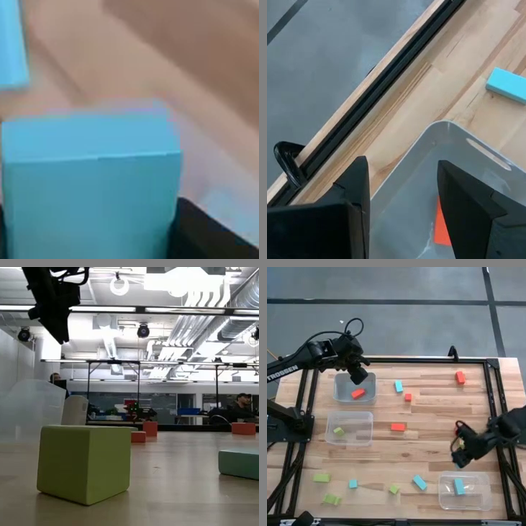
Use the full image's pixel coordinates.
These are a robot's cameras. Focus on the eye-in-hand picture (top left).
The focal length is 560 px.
The teal block at 88,247 to the spot at pixel 235,9, how far? Tell me briefly.
=> 0.188 m
Camera distance of the teal block at 88,247? Tell me briefly.
=> Roughly 0.093 m from the viewpoint.
Pick the farther one: the spot at pixel 89,57 or the spot at pixel 189,211. Answer in a sentence.
=> The spot at pixel 89,57 is deeper.
Does the camera see the spot at pixel 107,189 from a shorter distance than the spot at pixel 235,9? (Y/N)
=> Y
Along the camera's optical axis, how much farther is the spot at pixel 227,47 than the spot at pixel 100,124? Tell me briefly.
=> Around 0.170 m, I think.
